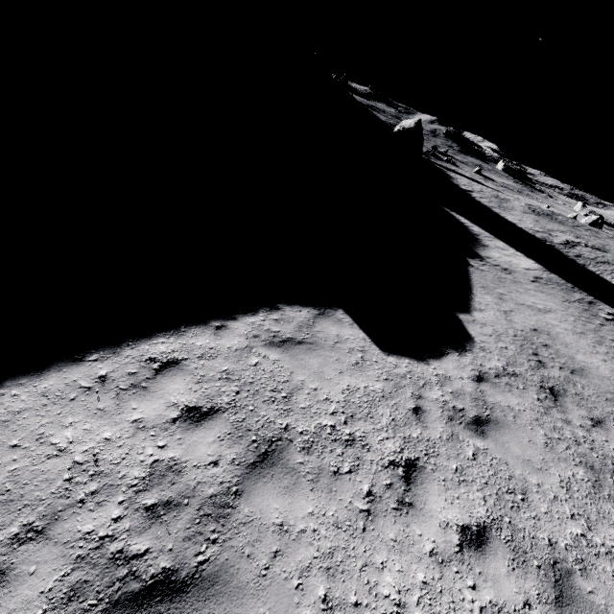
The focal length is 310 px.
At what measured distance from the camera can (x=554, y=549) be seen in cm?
435

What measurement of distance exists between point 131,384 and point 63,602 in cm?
239

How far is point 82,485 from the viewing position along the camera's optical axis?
3340 mm

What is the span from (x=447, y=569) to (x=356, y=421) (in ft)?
6.89

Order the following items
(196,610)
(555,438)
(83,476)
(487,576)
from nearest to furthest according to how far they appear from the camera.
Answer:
1. (196,610)
2. (83,476)
3. (487,576)
4. (555,438)

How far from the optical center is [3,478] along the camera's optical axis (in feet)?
10.6

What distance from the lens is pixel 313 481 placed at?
4.11 meters

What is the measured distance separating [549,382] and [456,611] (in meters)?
7.06

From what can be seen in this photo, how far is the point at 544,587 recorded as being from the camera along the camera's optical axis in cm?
388

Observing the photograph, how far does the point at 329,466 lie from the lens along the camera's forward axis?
4348mm

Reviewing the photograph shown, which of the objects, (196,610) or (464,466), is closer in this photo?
(196,610)

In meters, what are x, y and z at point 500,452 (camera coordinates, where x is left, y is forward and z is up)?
(-3.53, 5.61, -2.65)

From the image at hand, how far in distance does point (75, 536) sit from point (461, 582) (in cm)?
427

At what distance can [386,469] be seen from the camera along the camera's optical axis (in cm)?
458

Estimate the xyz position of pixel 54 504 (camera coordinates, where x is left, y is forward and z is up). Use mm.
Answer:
(2593, 3148, -2022)

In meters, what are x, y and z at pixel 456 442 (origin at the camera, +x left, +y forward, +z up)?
(-2.65, 5.46, -2.41)

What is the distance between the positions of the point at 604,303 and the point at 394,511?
18.0 metres

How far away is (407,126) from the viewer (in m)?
38.4

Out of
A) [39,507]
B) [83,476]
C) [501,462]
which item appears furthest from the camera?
[501,462]

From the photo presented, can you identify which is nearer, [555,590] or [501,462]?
[555,590]

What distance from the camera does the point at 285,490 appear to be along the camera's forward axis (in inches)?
154

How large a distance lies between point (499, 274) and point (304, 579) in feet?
51.6

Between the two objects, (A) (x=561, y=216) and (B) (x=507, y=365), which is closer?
(B) (x=507, y=365)
